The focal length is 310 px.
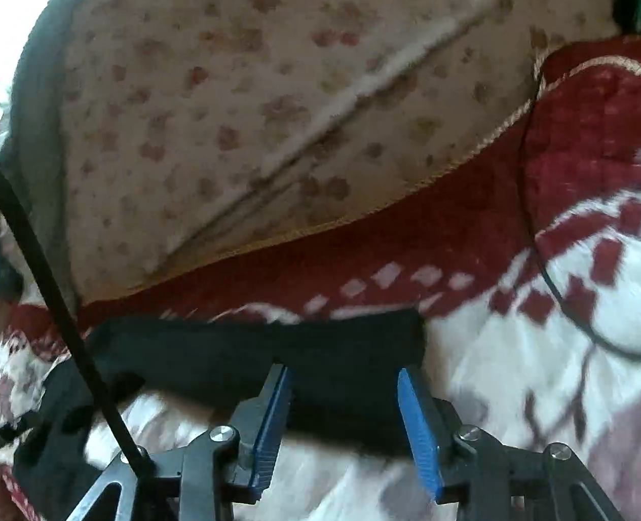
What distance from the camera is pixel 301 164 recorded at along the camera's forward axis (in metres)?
0.287

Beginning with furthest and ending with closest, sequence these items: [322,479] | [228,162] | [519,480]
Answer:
1. [228,162]
2. [322,479]
3. [519,480]

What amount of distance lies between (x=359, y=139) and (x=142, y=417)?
0.320 m

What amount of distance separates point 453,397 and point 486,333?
48mm

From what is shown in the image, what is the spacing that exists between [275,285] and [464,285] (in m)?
0.167

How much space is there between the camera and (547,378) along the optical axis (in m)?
0.132

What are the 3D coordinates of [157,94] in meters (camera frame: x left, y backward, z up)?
(0.209, -0.320, 0.217)

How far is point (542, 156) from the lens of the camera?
0.169m

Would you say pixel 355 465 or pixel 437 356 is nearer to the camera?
pixel 355 465

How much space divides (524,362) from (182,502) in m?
0.179

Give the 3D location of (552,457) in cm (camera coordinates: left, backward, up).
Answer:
(-5.9, -5.1, -4.9)

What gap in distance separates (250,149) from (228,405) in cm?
23.5

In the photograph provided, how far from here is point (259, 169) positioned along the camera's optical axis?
0.983 ft

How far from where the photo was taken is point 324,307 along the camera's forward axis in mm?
241

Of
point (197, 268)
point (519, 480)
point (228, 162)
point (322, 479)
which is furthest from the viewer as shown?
point (197, 268)

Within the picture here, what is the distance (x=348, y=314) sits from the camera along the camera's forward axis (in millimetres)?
226

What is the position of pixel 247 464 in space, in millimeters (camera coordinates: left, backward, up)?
(19, -64, -50)

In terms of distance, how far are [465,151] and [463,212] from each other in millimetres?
57

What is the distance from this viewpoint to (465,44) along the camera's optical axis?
19.8 cm

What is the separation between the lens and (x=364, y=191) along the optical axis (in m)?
0.286

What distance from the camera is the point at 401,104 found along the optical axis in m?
0.239

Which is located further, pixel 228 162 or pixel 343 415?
pixel 228 162

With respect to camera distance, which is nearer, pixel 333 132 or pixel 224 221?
pixel 333 132
